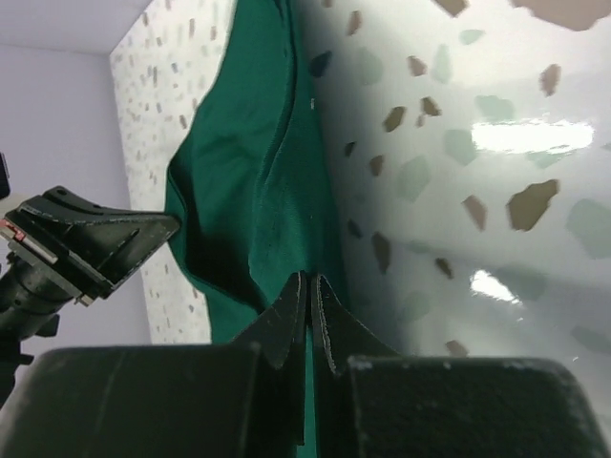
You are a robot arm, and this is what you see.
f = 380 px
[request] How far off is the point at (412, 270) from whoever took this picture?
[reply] 170 millimeters
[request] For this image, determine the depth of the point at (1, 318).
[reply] 333 millimeters
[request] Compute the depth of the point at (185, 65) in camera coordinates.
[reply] 358 millimeters
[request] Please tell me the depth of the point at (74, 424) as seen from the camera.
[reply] 30 millimeters
